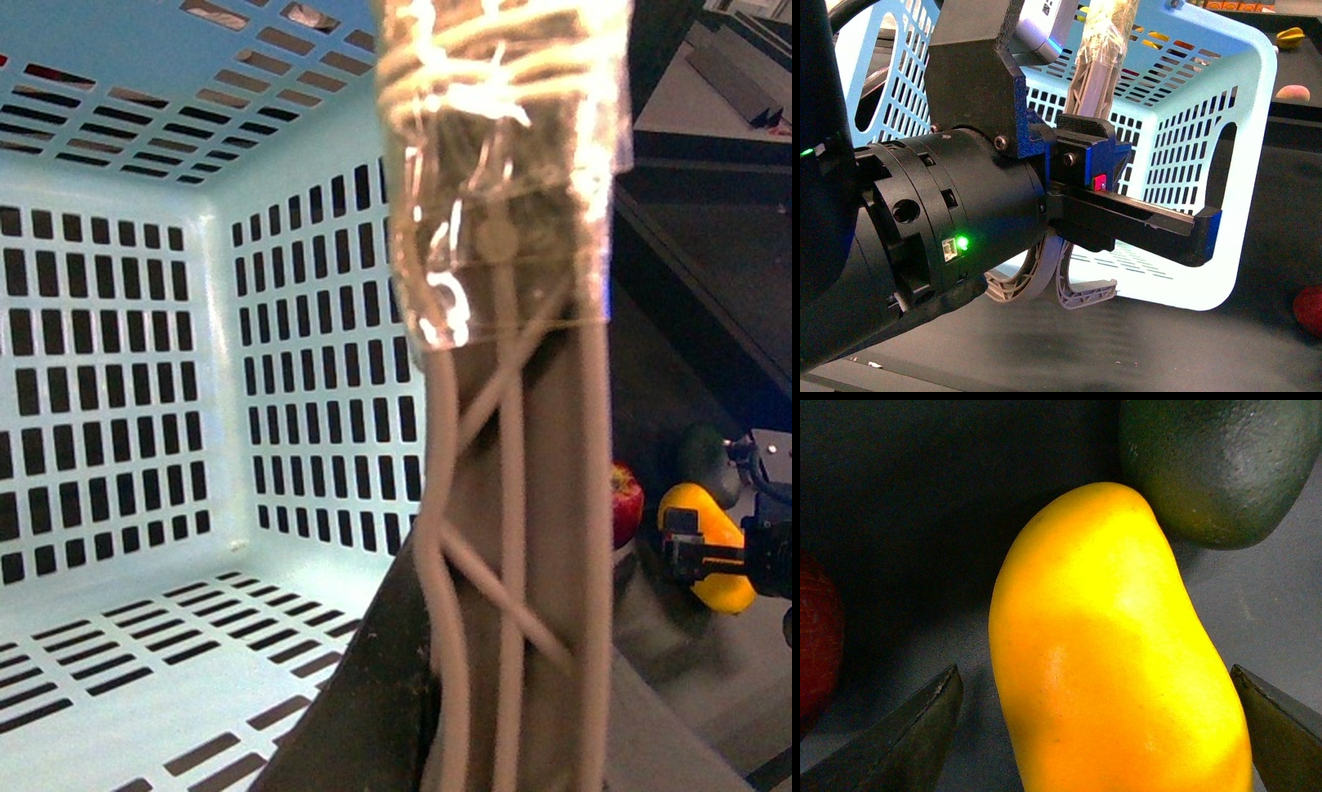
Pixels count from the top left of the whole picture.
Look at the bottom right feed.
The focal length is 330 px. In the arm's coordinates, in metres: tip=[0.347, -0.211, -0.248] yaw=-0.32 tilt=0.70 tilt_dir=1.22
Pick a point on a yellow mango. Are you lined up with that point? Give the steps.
Yellow mango: at (1110, 661)
Going straight down, the gripper lands at: (1086, 672)
Gap right in the picture ≈ 0.002 m
Gap up in the picture ≈ 0.004 m
Picture right, in the arm's axes = (cos(yaw), sin(yaw)) = (cos(-0.32), sin(-0.32)) = (0.949, -0.315)
Picture up, in the arm's axes = (-sin(yaw), cos(yaw)) = (0.315, 0.949)
Move = gap right × picture right + gap up × picture up = 0.002 × (0.949, -0.315) + 0.004 × (0.315, 0.949) = (0.003, 0.003) m
New position = tip + move = (0.347, -0.211) + (0.003, 0.003) = (0.350, -0.208) m
Distance to move = √(0.003² + 0.003²) = 0.004 m
Lined up (within 0.02 m)? 0.004 < 0.02, so yes
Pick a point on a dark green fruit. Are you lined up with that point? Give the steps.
Dark green fruit: at (1216, 466)
Going straight down, the gripper lands at: (1086, 672)
Gap right in the picture ≈ 0.030 m
Gap up in the picture ≈ 0.053 m
Picture right, in the arm's axes = (cos(yaw), sin(yaw)) = (cos(-0.32), sin(-0.32)) = (0.949, -0.315)
Picture up, in the arm's axes = (-sin(yaw), cos(yaw)) = (0.315, 0.949)
Move = gap right × picture right + gap up × picture up = 0.030 × (0.949, -0.315) + 0.053 × (0.315, 0.949) = (0.045, 0.041) m
New position = tip + move = (0.347, -0.211) + (0.045, 0.041) = (0.392, -0.170) m
Distance to move = √(0.045² + 0.041²) = 0.061 m
Lined up (within 0.02 m)? 0.061 ≥ 0.02, so no
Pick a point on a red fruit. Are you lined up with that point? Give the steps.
Red fruit: at (816, 637)
Going straight down, the gripper lands at: (1086, 672)
Gap right in the picture ≈ -0.074 m
Gap up in the picture ≈ 0.008 m
Picture right, in the arm's axes = (cos(yaw), sin(yaw)) = (cos(-0.32), sin(-0.32)) = (0.949, -0.315)
Picture up, in the arm's axes = (-sin(yaw), cos(yaw)) = (0.315, 0.949)
Move = gap right × picture right + gap up × picture up = -0.074 × (0.949, -0.315) + 0.008 × (0.315, 0.949) = (-0.068, 0.031) m
New position = tip + move = (0.347, -0.211) + (-0.068, 0.031) = (0.279, -0.180) m
Distance to move = √((-0.068)² + 0.031²) = 0.075 m
Lined up (within 0.02 m)? 0.075 ≥ 0.02, so no
